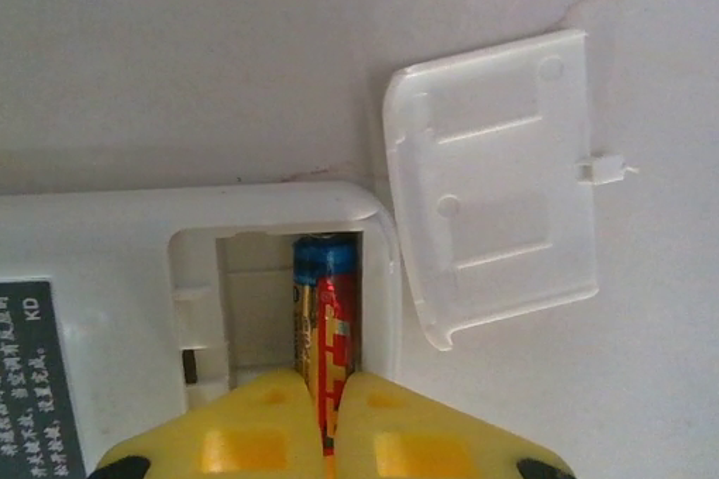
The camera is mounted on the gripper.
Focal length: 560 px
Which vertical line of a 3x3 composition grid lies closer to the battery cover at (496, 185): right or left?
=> Right.
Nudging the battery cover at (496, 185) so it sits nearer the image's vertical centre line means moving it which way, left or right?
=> Left.
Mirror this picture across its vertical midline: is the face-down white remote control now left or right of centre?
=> Right.
